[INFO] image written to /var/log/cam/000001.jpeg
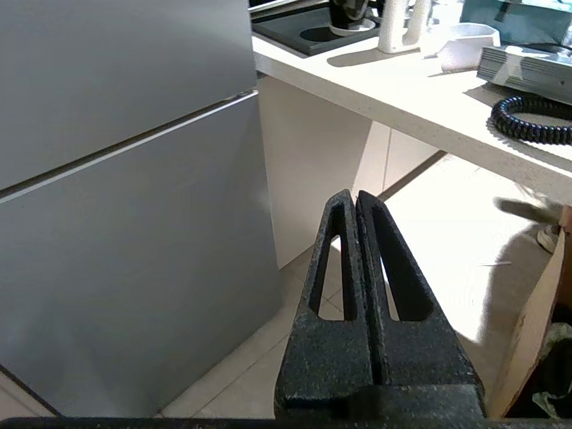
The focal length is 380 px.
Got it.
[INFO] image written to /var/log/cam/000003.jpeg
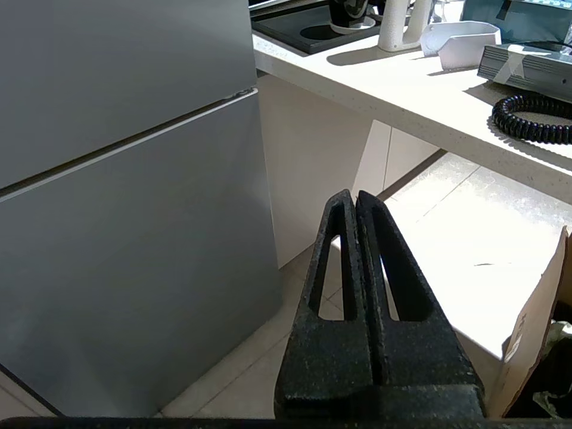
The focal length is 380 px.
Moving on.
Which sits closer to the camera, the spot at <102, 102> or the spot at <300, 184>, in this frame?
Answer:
the spot at <102, 102>
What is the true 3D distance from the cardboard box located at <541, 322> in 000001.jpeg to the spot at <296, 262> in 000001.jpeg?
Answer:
27 inches
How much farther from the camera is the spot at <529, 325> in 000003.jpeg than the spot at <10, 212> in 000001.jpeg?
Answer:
9 inches
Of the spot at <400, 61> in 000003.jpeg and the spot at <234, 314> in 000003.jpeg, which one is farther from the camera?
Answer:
the spot at <234, 314> in 000003.jpeg
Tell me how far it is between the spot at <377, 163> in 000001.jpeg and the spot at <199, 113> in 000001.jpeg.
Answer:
28 inches
